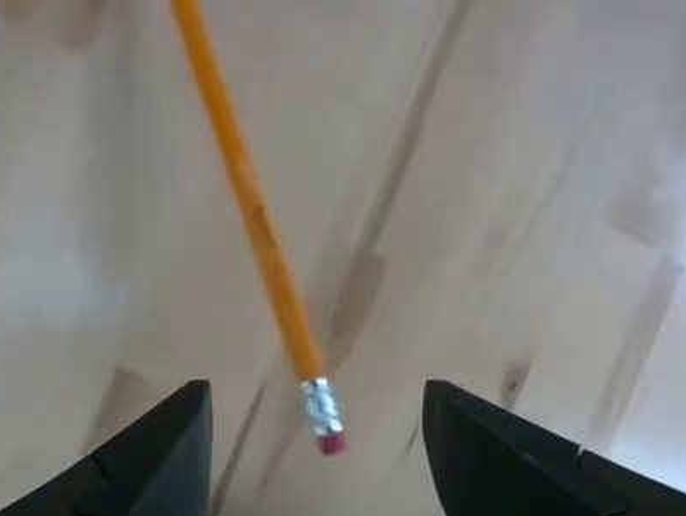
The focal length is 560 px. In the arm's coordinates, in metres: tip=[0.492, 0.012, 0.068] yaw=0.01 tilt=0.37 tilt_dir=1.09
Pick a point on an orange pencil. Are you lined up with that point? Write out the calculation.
Orange pencil: at (290, 316)
Going straight down, the gripper lands at: (271, 359)
Offset right in the image: about 0.006 m
Offset up in the image: about 0.013 m
Image right, in the arm's axes = (cos(yaw), sin(yaw)) = (cos(0.01), sin(0.01)) = (1.000, 0.010)
Image up, in the arm's axes = (-sin(yaw), cos(yaw)) = (-0.010, 1.000)
Move = offset right * image right + offset up * image up = 0.006 * (1.000, 0.010) + 0.013 * (-0.010, 1.000) = (0.006, 0.013) m
Target = tip + move = (0.492, 0.012) + (0.006, 0.013) = (0.498, 0.025) m
Distance to move = sqrt(0.006^2 + 0.013^2) = 0.014 m
Lined up (within 0.02 m)? 0.014 < 0.02, so yes
